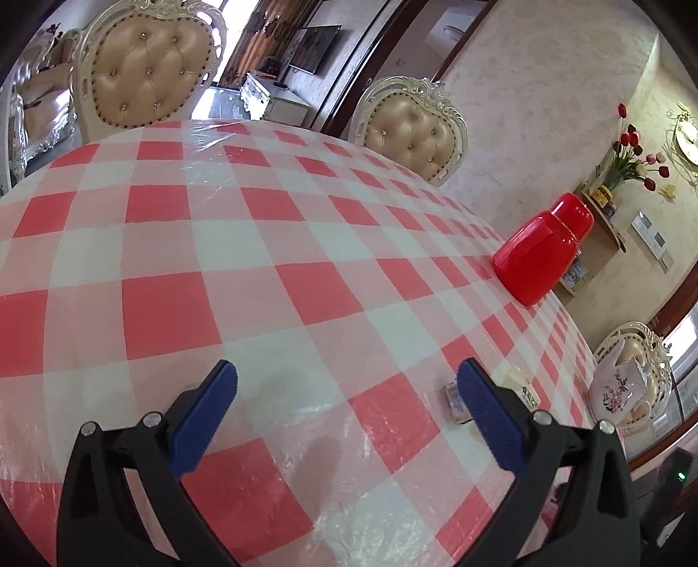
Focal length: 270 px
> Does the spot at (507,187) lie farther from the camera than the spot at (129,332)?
Yep.
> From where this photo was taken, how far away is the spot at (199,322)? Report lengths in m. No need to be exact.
The spot at (199,322) appears at a camera distance of 0.14 m.
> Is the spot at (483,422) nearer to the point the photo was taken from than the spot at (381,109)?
Yep.
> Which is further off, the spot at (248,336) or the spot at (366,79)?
Seen from the camera, of the spot at (248,336) and the spot at (366,79) the further one is the spot at (366,79).
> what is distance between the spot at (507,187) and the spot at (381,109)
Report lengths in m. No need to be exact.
The real-world distance between the spot at (507,187) and the spot at (381,109) is approximately 0.66 m.
